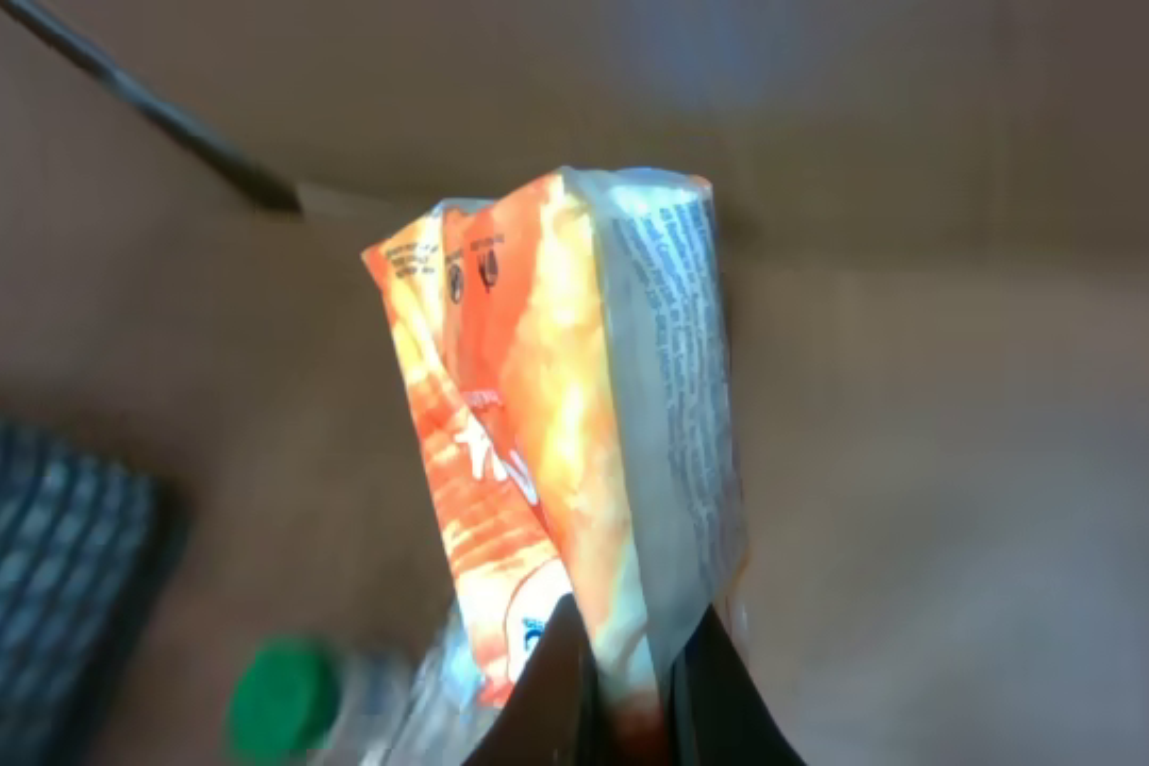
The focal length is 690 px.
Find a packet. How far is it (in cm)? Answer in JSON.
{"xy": [547, 286], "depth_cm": 7.1}
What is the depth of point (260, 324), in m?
0.700
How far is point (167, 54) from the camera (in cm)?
58.7
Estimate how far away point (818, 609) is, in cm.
38.3
